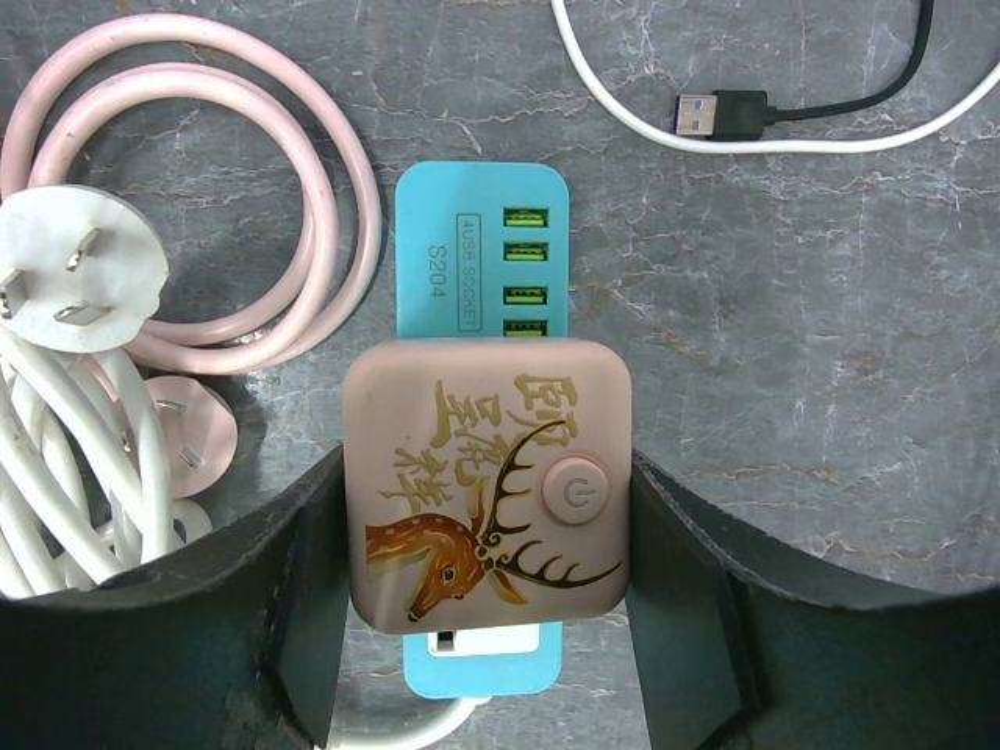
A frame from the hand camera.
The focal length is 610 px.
**Which side should I shove the plug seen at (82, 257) from, right or left, so it slides out of the frame across the closer side edge?**
right

**Would taping a card over the left half of the image leave the plug mostly uncovered?**
no

